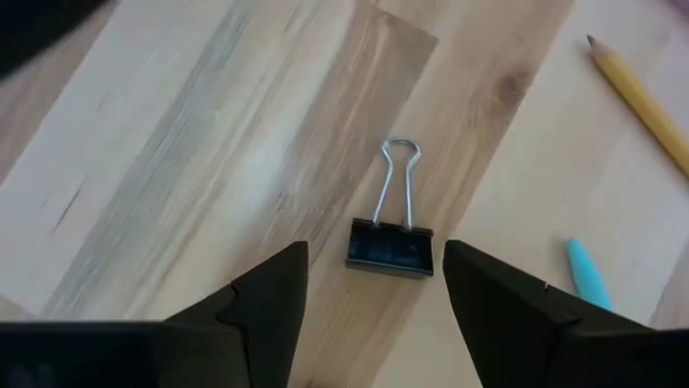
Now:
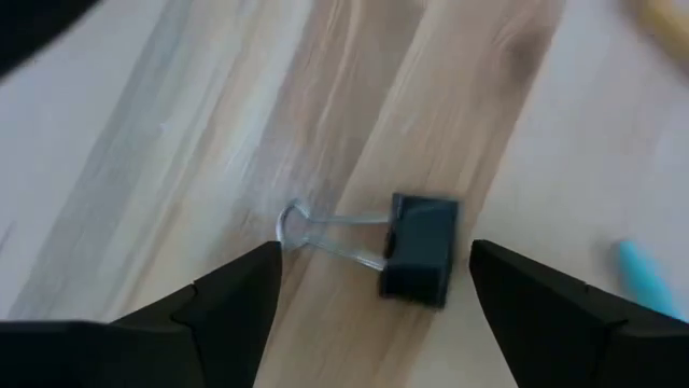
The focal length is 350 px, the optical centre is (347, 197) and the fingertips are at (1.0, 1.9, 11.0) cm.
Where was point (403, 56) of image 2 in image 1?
[417, 79]
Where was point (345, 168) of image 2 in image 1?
[362, 163]
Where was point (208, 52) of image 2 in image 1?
[257, 62]
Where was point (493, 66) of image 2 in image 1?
[487, 94]
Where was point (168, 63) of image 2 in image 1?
[223, 66]
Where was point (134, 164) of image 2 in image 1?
[188, 145]
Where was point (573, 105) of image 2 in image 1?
[546, 130]
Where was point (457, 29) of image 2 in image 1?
[461, 62]
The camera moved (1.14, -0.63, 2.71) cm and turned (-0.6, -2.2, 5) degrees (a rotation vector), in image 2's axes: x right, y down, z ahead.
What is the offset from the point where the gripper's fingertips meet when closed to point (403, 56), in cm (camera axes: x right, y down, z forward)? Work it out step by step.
Match in image 1: (417, 79)
Lens distortion: small, but the parallax is too slight for a reliable depth
Estimated depth ≈ 11.6 cm
Right of the camera = (x − centre x) × depth ÷ focal length = (403 − 347) × 11.6 ÷ 350 = 1.9 cm
Down from the camera = (y − centre y) × depth ÷ focal length = (56 − 197) × 11.6 ÷ 350 = -4.7 cm
Offset = (right, down, depth) − fingertips = (1.9, -4.7, 11.6) − (1.0, 1.9, 11.0) = (0.9, -6.6, 0.6) cm
Is that point where the fingertips would close? no
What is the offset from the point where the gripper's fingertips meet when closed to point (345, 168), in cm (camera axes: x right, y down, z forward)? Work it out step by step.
Match in image 1: (362, 163)
Lens distortion: small
With the camera's turn undone = (362, 163) rotated by (0.6, 2.2, -5) degrees = (372, 157)
Shift in x = 372 − 345 = 27 px
Pixels from centre = 372 − 347 = 25 px
Depth = (focal length × move right − pixels from centre × move ahead) ÷ shift = (350 × 1.14 − 25 × 2.71) ÷ 27 = (399 − 67.75) ÷ 27 = 331.25 ÷ 27 = 12.3 cm
Right of the camera = (x − centre x) × depth ÷ focal length = (345 − 347) × 12.3 ÷ 350 = -0.1 cm
Down from the camera = (y − centre y) × depth ÷ focal length = (168 − 197) × 12.3 ÷ 350 = -1.0 cm
Offset = (right, down, depth) − fingertips = (-0.1, -1.0, 12.3) − (1.0, 1.9, 11.0) = (-1.1, -2.9, 1.3) cm
Is that point where the fingertips would close? no
